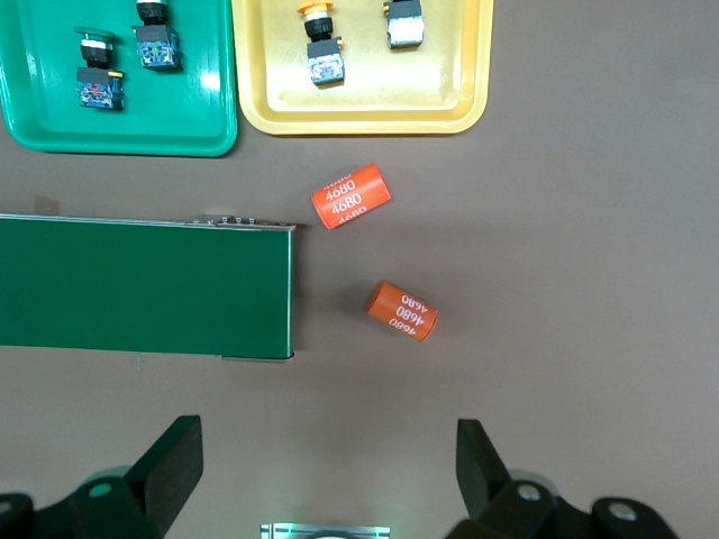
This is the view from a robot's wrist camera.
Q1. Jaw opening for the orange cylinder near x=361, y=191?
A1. ~1.8 inches.

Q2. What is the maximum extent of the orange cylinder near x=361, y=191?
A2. ~3.2 inches.

